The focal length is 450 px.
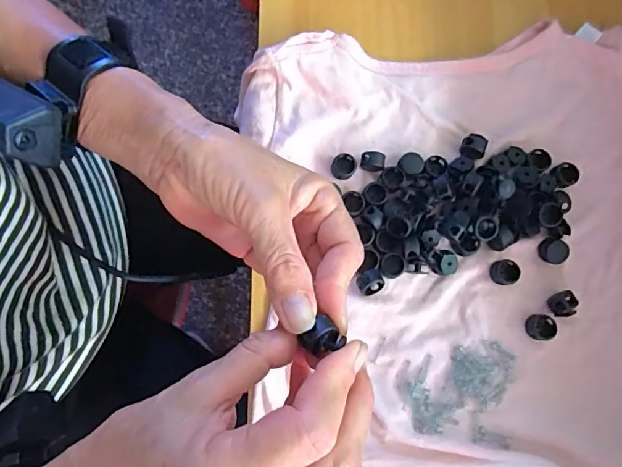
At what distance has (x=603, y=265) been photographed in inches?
12.68

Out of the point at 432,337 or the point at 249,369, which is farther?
the point at 432,337

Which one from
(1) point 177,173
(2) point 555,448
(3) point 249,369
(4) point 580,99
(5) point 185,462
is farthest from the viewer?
(4) point 580,99

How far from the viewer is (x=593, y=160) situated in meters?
0.335

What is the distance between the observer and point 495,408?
0.300 m

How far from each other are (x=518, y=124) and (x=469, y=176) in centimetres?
6.6

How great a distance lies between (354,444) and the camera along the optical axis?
174 mm

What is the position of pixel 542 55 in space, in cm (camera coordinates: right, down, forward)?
(17.2, -13.3, 34.6)

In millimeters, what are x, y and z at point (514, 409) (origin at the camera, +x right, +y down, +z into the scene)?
(132, 115, 300)

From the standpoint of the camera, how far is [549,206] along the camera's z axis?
312 millimetres

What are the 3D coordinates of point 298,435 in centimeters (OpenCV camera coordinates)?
(-0.4, 7.2, 16.2)

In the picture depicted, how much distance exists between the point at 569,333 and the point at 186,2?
920mm

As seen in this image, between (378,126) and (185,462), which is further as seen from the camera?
(378,126)

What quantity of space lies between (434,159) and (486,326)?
12.0 centimetres

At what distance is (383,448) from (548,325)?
0.449 feet

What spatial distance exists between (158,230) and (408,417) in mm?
372

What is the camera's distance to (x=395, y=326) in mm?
304

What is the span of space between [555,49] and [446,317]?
0.716 feet

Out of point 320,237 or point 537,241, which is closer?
point 320,237

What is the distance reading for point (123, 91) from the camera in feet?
0.804

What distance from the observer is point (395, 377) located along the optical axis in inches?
11.77

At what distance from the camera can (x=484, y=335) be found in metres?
0.309

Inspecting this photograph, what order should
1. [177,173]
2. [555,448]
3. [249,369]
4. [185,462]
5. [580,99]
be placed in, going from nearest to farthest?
[185,462], [249,369], [177,173], [555,448], [580,99]
